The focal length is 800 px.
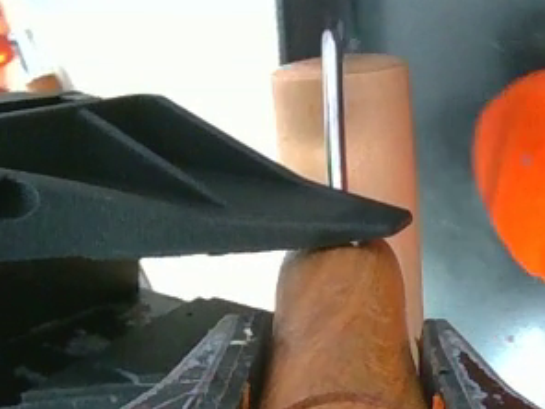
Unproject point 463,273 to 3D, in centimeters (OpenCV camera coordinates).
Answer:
(6.9, 2.5, 28.0)

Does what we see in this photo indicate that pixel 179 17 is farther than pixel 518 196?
Yes

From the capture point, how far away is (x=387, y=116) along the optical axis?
0.20m

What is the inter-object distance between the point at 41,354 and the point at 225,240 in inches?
2.20

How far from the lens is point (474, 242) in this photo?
0.889 ft

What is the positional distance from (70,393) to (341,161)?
0.256 ft

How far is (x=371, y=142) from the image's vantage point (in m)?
0.20

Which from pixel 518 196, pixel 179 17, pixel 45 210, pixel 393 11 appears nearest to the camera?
pixel 45 210

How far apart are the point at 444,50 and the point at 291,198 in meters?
0.11

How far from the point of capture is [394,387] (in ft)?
0.34

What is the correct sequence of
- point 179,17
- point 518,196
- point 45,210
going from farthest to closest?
point 179,17
point 518,196
point 45,210

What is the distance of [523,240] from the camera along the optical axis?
23.3 centimetres

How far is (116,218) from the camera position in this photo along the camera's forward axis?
15.7 cm

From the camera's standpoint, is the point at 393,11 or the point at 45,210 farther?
the point at 393,11

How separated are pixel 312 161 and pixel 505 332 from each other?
0.11 m

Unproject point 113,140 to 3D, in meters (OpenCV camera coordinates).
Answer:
(-0.035, -0.014, 0.183)

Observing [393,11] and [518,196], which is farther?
[393,11]

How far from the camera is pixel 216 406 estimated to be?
0.331 ft

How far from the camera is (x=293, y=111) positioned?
0.20m

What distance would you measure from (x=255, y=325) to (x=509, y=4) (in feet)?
0.47

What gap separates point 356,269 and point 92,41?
39.7 cm

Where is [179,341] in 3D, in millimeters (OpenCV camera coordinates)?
(-21, 32, 186)

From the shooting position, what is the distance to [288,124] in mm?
208
